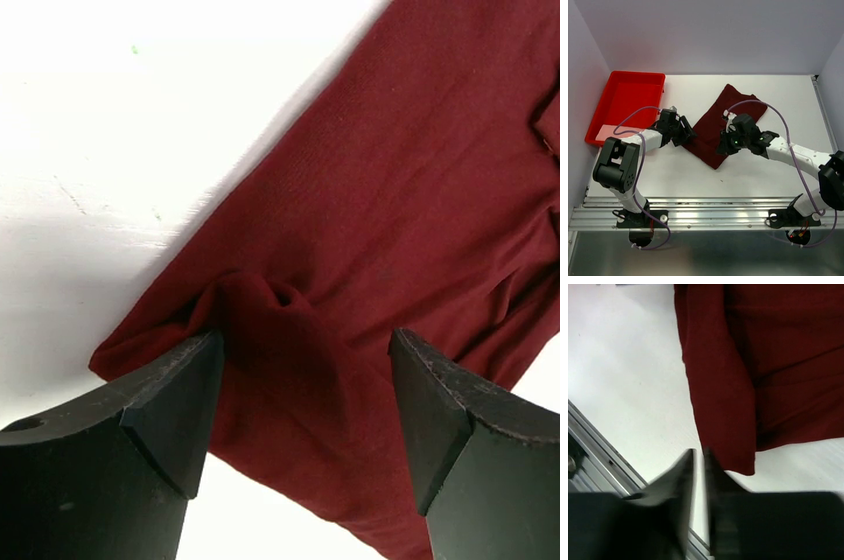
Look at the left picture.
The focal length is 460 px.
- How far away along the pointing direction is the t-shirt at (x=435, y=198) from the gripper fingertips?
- 2.7 inches
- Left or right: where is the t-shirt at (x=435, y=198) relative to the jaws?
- Right
